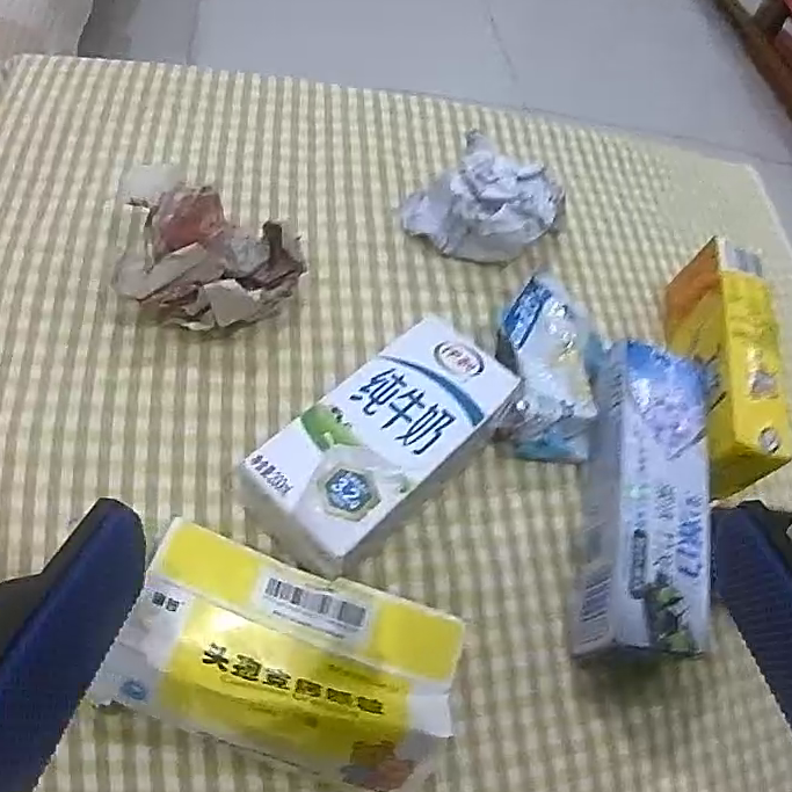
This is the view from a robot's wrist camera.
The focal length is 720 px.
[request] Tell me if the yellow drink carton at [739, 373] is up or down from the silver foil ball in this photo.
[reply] Down.
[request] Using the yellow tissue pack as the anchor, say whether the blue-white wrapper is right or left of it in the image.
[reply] Right.
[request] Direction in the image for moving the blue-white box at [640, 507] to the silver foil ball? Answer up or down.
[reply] Up.
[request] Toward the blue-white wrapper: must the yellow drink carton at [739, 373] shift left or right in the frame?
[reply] Left.
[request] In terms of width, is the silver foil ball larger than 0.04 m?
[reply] Yes.
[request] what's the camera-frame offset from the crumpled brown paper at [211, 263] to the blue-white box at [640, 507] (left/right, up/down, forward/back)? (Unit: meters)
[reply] Right 0.181 m, down 0.103 m, back 0.007 m.
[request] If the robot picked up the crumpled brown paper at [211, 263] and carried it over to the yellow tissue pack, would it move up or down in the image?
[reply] Down.
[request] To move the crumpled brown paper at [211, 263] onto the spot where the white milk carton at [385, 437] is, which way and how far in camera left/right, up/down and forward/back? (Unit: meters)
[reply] Right 0.075 m, down 0.068 m, back 0.026 m.
